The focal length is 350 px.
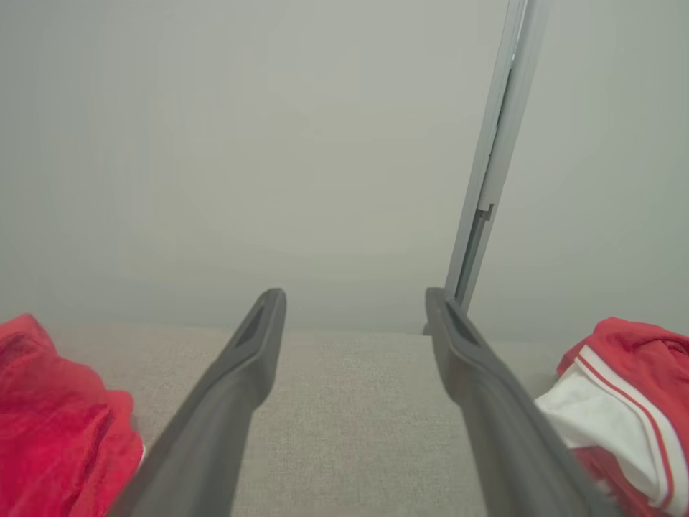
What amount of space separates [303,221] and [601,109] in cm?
59.2

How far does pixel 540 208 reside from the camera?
0.694 m

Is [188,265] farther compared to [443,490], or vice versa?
[188,265]

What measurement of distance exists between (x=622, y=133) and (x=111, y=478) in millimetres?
892

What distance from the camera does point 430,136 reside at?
62.2 centimetres

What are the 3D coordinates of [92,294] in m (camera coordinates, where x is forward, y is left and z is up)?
(0.650, 0.462, -0.066)

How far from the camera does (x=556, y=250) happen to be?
728 millimetres

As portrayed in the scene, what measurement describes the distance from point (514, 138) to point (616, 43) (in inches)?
9.23

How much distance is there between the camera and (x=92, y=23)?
0.514 metres

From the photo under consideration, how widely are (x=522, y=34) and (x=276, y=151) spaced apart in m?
0.465

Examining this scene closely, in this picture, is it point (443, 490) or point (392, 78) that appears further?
point (392, 78)

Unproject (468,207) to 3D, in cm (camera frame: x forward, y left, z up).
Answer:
(67.8, -24.1, 10.0)

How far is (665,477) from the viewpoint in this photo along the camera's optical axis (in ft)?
0.610

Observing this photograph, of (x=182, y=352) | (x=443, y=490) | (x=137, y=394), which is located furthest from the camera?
(x=182, y=352)

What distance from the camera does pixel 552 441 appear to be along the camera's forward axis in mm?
57

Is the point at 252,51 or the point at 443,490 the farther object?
the point at 252,51

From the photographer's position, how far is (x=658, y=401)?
0.738ft

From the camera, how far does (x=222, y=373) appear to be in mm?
76

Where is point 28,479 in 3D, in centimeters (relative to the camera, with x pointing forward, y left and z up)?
(18.9, 17.8, -12.4)

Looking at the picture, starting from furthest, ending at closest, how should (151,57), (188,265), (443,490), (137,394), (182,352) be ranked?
1. (188,265)
2. (151,57)
3. (182,352)
4. (137,394)
5. (443,490)

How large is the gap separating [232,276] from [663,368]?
621 mm

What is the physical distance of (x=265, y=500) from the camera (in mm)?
214

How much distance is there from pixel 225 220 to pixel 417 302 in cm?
40.7
